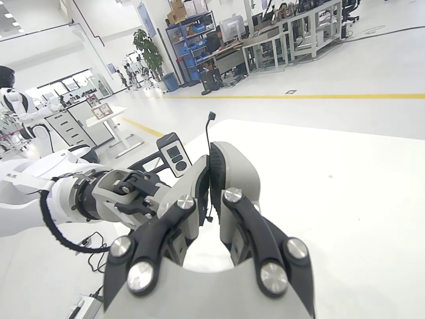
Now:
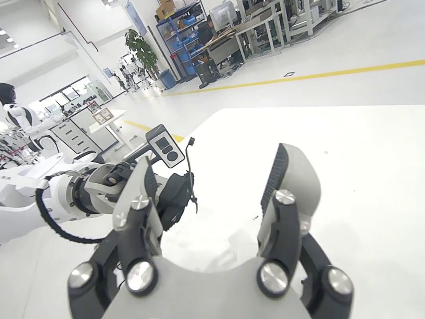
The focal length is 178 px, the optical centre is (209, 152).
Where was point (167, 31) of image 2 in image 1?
[176, 35]
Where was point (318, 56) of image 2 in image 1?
[319, 78]
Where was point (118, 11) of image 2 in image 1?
[129, 10]
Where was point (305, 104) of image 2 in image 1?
[304, 122]
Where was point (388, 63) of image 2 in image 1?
[385, 93]
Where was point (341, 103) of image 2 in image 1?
[339, 126]
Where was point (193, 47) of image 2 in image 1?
[200, 54]
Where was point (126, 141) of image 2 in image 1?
[122, 138]
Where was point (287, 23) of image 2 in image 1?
[293, 43]
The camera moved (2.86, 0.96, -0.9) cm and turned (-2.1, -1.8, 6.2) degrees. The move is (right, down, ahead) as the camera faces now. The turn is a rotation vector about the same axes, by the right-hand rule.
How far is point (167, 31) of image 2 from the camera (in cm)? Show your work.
In image 1: (176, 35)
Lens distortion: small
Corrected for the turn = (176, 35) rotated by (2.1, 1.8, -6.2) degrees = (168, 30)
Shift in x = 168 - 167 = 1 px, too small to triangulate
Depth ≈ 424.3 cm
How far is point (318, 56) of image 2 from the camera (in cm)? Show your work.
In image 1: (319, 78)
Lens distortion: small
Corrected for the turn = (319, 78) rotated by (2.1, 1.8, -6.2) degrees = (320, 56)
Shift in x = 320 - 318 = 2 px, too small to triangulate
Depth ≈ 250.5 cm
